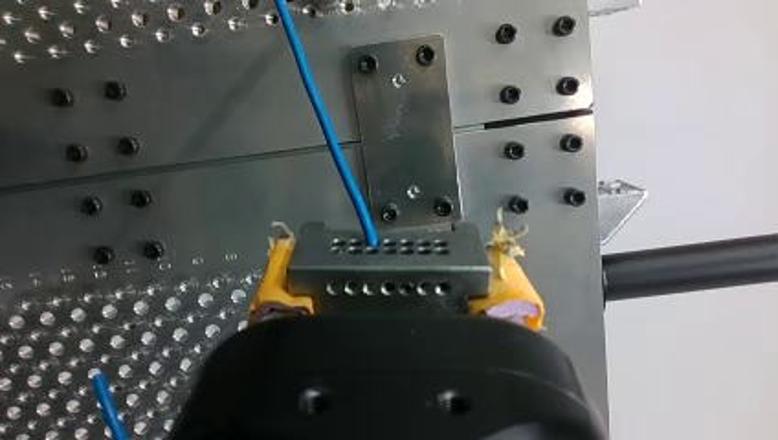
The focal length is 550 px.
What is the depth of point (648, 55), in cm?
33.2
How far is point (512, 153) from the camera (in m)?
0.305
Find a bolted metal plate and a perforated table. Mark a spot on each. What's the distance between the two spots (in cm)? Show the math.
Bolted metal plate: at (404, 127), depth ≈ 30.0 cm
Perforated table: at (138, 55), depth ≈ 30.0 cm
Offset in the image plane ≈ 14.9 cm
Depth offset = 30.0 − 30.0 = 0.0 cm
Straight-line distance = √(offset in the image plane² + depth offset²) = √(14.9² + 0.0²) = 14.9 cm
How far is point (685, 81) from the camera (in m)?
0.337
